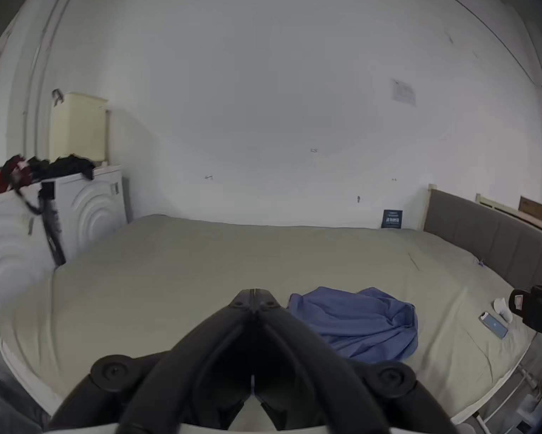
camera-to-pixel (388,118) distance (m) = 1.094
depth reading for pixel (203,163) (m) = 1.160
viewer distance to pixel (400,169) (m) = 1.198
